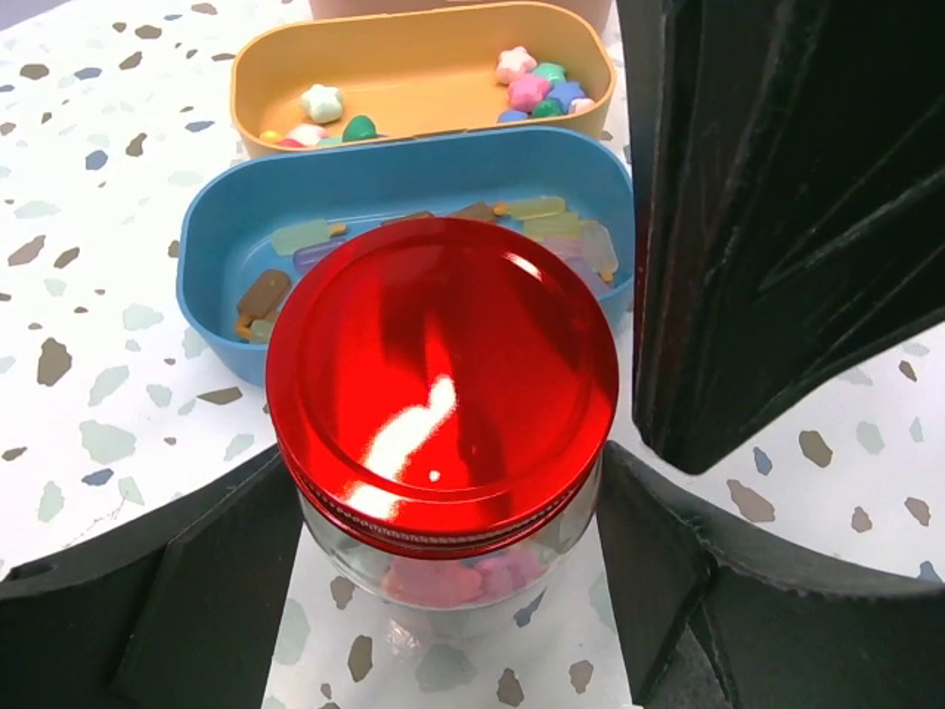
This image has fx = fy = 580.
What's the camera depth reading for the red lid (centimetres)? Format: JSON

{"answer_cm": 9.9}

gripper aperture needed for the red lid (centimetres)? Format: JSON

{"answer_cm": 5.9}

